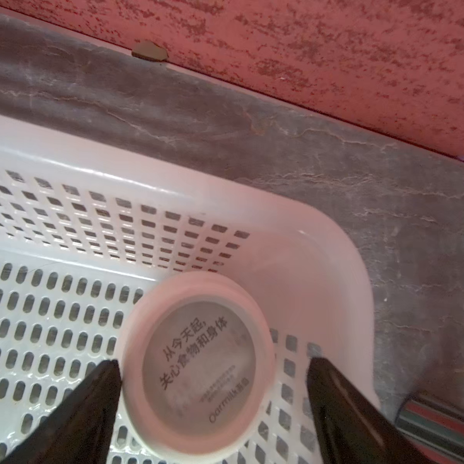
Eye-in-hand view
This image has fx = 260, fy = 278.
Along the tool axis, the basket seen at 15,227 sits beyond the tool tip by 7.1cm.
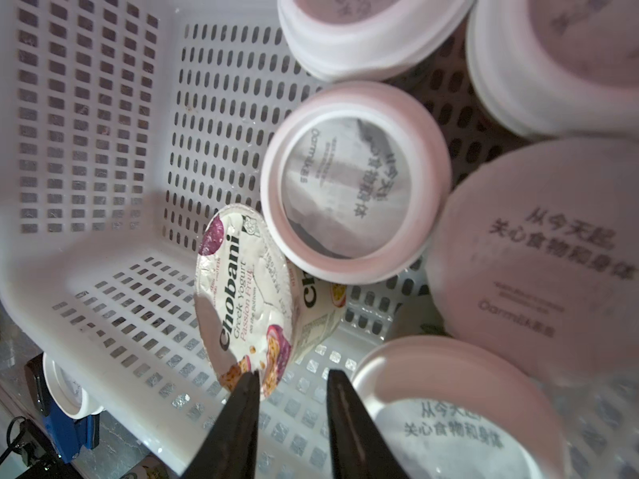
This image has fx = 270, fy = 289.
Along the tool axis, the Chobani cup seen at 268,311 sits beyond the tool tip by 3.5cm.
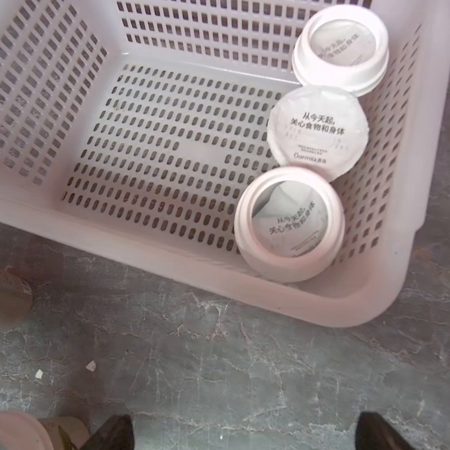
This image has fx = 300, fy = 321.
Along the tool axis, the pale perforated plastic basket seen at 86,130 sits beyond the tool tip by 28.8cm.
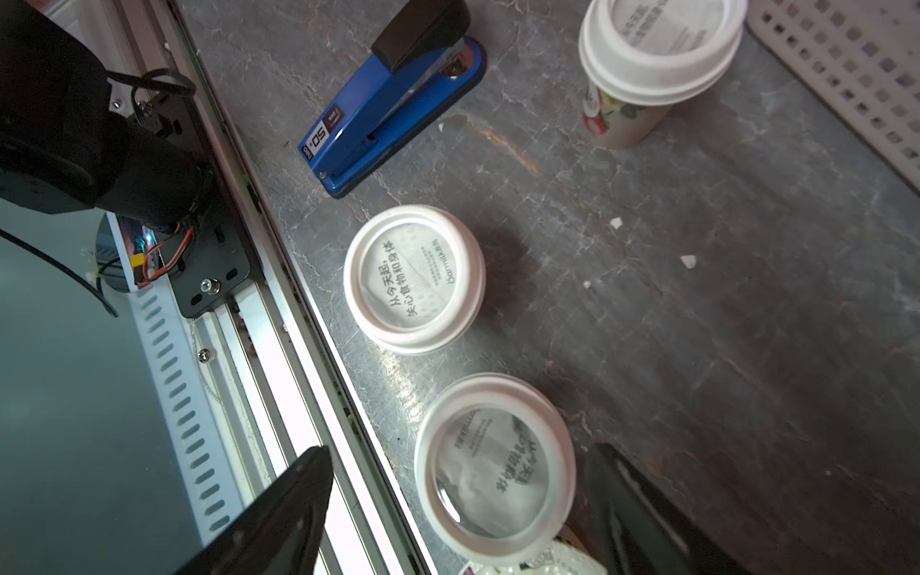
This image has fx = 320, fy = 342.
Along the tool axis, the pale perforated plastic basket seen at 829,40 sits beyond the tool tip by 18.5cm.
